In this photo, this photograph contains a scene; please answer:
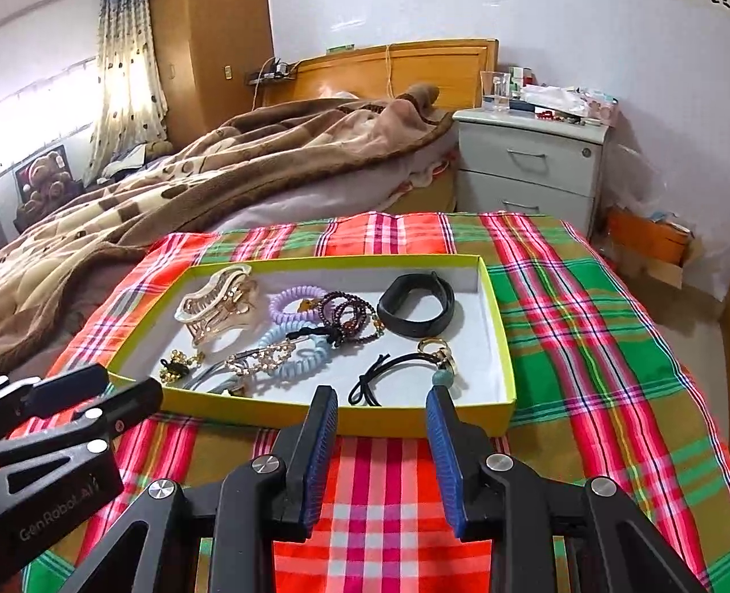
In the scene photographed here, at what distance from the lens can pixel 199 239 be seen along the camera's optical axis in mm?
444

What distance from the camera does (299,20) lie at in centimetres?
157.0

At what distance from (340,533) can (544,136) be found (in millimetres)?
879

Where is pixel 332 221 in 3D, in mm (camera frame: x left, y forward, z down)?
(41, 435, -94)

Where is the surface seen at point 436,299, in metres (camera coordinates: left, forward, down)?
(-0.059, 0.285, 0.003)

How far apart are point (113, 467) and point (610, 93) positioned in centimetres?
141.3

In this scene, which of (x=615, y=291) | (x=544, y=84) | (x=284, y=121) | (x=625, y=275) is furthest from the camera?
(x=284, y=121)

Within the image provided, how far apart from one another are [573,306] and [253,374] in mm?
258

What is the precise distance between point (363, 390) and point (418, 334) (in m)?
0.060

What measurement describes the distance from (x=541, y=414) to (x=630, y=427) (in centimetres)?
6.4

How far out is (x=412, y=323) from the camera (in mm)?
243

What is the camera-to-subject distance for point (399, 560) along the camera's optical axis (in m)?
0.130

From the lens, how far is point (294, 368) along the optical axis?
0.229 meters

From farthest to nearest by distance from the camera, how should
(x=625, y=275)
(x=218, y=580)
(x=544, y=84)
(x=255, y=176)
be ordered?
(x=544, y=84)
(x=625, y=275)
(x=255, y=176)
(x=218, y=580)

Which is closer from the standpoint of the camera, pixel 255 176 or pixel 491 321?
pixel 491 321

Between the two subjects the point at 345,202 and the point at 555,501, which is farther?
the point at 345,202

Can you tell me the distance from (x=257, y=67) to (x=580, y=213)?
78.61 inches

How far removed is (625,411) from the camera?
0.171m

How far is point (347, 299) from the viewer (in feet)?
0.944

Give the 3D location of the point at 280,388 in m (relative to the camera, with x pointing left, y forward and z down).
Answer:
(0.057, 0.224, 0.061)

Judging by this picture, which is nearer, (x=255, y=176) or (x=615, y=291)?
(x=615, y=291)

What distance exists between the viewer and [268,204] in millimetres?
626

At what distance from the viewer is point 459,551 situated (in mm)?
130
